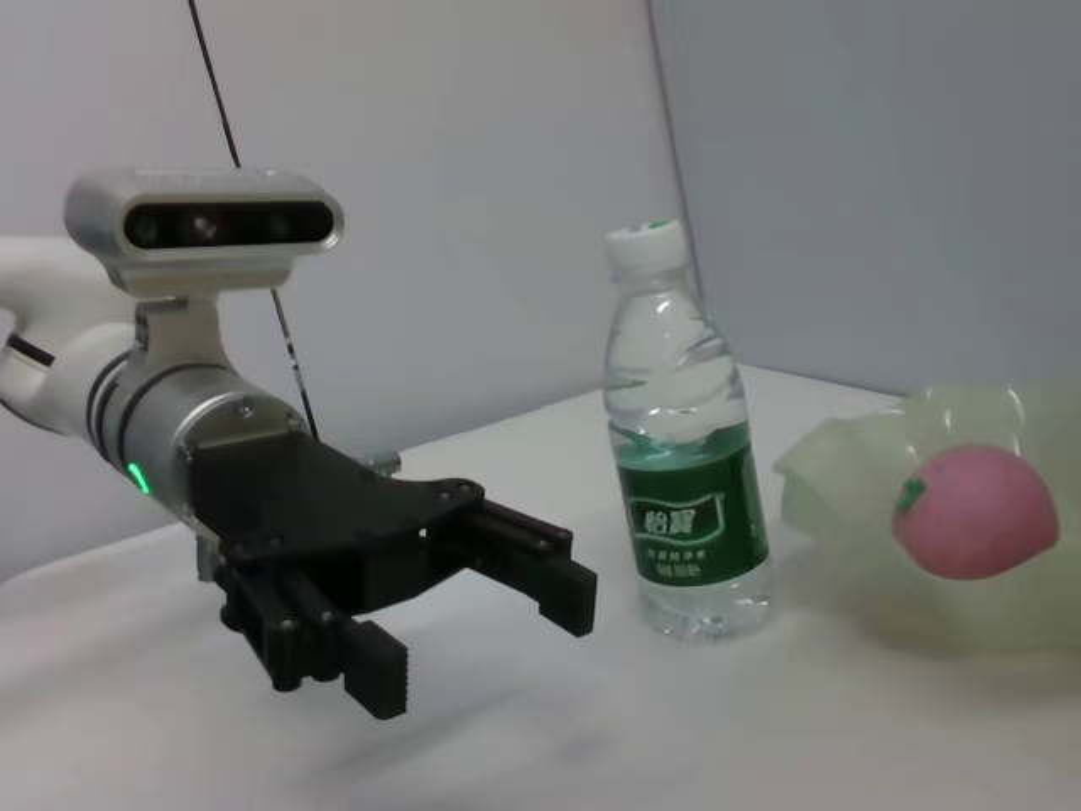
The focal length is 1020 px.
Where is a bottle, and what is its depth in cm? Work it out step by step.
Position in the image: (673, 387)
Edges: (641, 227), (719, 635)
Size in pixels = sqrt((719 - 641)**2 + (635 - 227)**2) = 415 px
Actual size ~ 17.5 cm
Distance from the camera = focal length * actual size / size in pixels = 1020 * 17.5 / 415 = 43.0 cm
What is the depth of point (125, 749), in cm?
45.5
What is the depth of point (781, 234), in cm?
77.7
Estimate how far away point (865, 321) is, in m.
0.719
